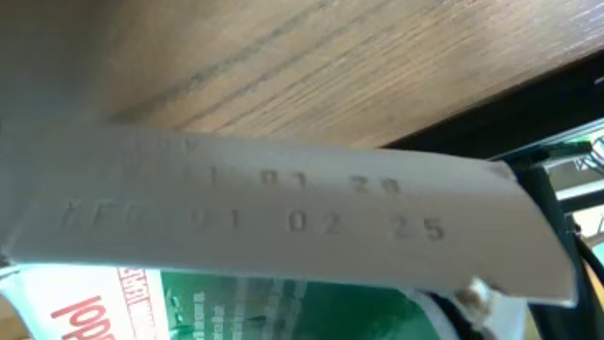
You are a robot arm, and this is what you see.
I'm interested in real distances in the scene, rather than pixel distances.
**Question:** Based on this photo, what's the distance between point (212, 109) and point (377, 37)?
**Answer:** approximately 41 mm

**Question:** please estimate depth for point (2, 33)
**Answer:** approximately 68 mm

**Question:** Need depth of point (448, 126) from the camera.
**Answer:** approximately 222 mm

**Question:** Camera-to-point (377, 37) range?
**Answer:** approximately 113 mm

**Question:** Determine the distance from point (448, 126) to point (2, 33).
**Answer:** approximately 182 mm

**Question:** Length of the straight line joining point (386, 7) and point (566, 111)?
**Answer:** approximately 131 mm

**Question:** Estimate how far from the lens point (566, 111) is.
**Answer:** approximately 206 mm

